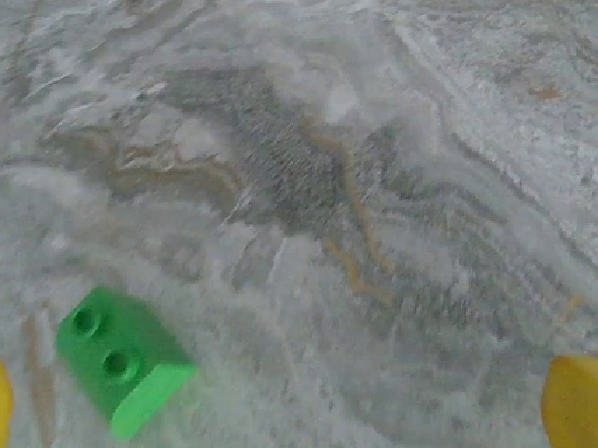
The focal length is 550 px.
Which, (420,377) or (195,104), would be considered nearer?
(420,377)

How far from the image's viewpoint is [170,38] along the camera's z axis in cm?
21.8

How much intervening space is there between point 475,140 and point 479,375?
0.238ft

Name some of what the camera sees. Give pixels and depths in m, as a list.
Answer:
- green brick (122,361): 0.151 m

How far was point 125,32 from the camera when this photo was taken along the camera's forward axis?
22.4 cm

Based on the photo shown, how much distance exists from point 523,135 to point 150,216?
129mm

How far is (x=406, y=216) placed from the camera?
17.8 centimetres

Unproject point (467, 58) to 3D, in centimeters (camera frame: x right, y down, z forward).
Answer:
(5.8, -5.7, 18.9)

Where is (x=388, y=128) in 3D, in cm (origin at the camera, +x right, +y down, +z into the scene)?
(3.0, -3.3, 18.8)

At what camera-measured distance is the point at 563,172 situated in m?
0.172

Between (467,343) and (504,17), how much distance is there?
112mm

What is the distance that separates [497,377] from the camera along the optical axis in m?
0.160

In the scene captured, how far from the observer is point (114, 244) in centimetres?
19.7

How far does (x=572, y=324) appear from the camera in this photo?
160 millimetres

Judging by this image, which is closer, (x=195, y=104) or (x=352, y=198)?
(x=352, y=198)

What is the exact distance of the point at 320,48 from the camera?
0.662ft

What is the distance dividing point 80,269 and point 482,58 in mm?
160
